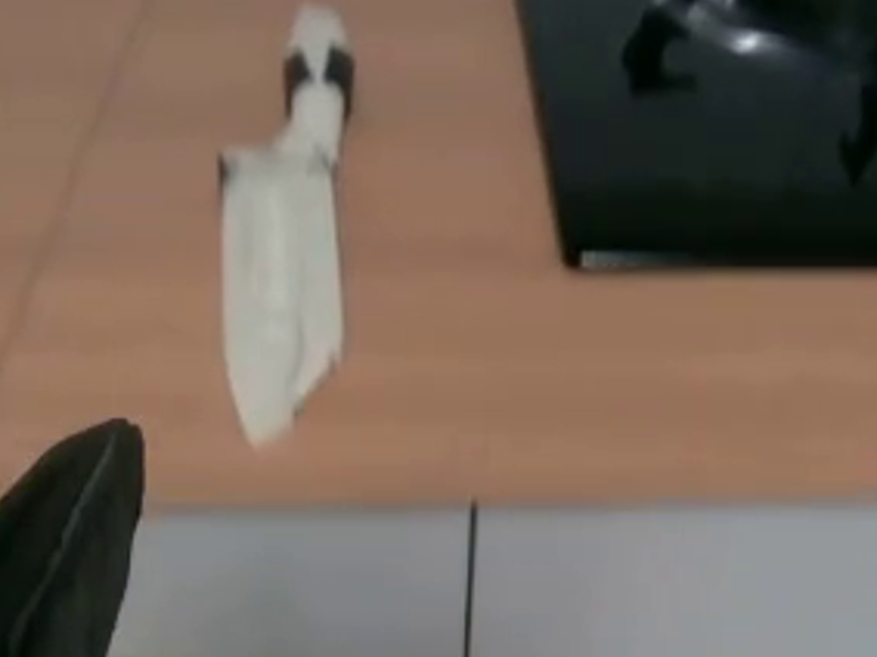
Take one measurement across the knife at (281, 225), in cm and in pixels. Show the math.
Actual size: about 4.1 cm
Edge pixels: (225, 223), (336, 227)
Size in pixels = sqrt((336 - 225)^2 + (227 - 223)^2) = 111 px
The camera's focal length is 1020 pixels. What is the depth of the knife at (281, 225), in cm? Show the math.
Depth = focal length * actual size / size in pixels = 1020 * 4.1 / 111 = 37.7 cm
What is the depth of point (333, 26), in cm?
45.5
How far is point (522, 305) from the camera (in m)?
0.374
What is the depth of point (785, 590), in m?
0.372
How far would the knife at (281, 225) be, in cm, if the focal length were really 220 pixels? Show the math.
Depth = focal length * actual size / size in pixels = 220 * 4.1 / 111 = 8.1 cm
